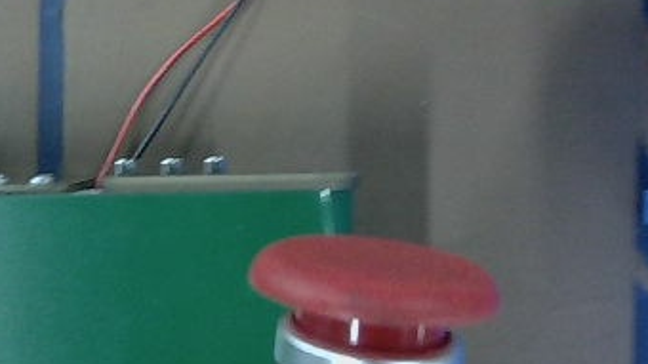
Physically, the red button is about 0.04 m in length.
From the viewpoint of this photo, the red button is 0.14 m away.
